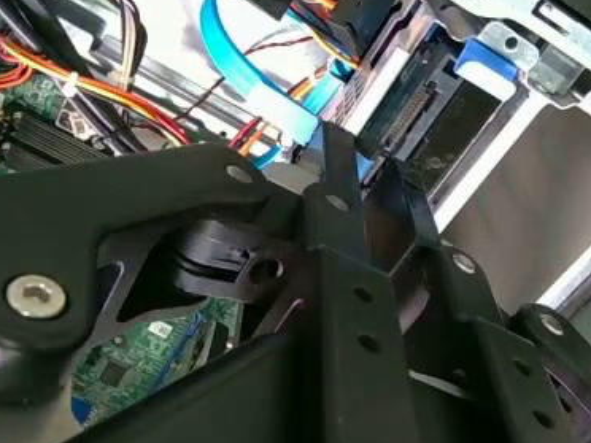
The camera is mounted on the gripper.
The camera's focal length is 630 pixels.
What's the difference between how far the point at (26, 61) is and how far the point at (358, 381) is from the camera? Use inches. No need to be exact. 6 inches.
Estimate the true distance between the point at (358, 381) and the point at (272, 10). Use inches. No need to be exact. 5 inches.
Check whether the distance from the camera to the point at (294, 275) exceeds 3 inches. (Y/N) Y.
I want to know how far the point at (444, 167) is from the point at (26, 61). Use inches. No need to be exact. 6 inches.
